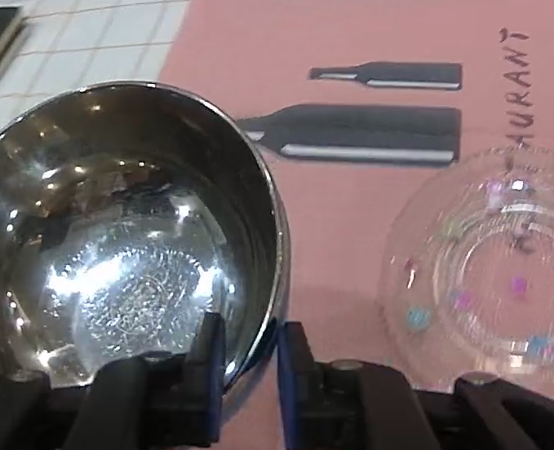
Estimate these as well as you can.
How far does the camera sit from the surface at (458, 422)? That's 84 mm.
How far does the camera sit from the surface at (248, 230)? That's 179 mm.
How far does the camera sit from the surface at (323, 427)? That's 92 mm.
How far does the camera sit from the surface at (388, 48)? That's 408 mm.
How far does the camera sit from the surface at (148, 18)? That's 483 mm.
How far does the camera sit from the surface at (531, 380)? That's 283 mm.
